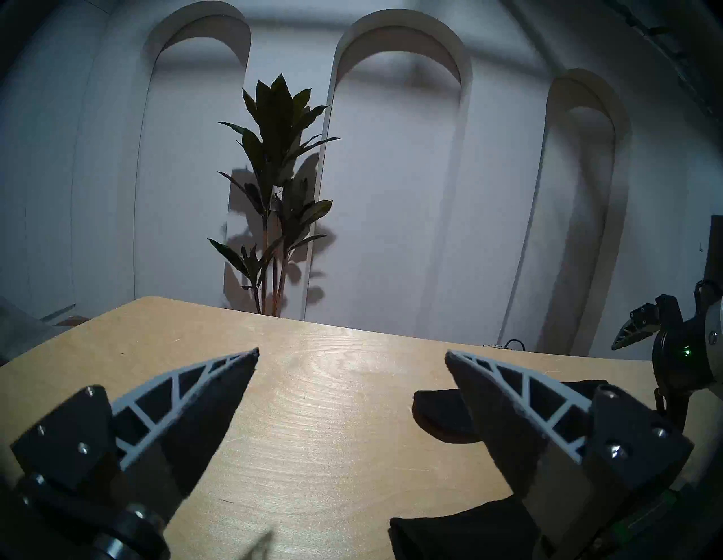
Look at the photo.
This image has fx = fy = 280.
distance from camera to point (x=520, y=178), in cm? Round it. 153 cm
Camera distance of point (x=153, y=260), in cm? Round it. 180 cm
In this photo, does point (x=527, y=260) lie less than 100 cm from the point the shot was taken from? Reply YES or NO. NO
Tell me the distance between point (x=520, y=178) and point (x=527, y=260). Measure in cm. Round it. 60 cm
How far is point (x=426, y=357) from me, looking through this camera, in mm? 423 mm
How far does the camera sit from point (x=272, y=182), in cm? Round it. 133 cm
